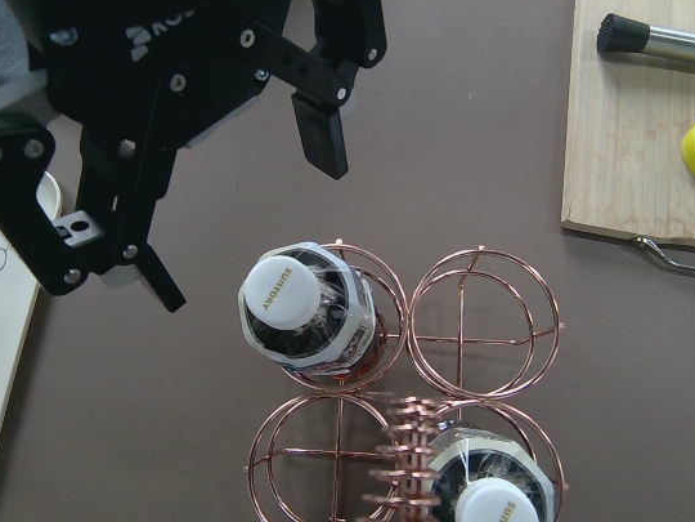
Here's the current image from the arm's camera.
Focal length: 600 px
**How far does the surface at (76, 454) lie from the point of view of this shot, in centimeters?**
Around 43.8 centimeters.

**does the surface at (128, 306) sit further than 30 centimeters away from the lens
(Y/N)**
Y

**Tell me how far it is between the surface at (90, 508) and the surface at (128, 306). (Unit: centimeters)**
I get 14.8 centimeters.

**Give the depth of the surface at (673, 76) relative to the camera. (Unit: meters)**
The depth is 0.542 meters.

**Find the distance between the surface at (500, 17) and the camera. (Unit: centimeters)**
Estimated at 56.4 centimeters.

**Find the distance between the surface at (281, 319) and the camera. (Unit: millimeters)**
Roughly 263 millimeters.

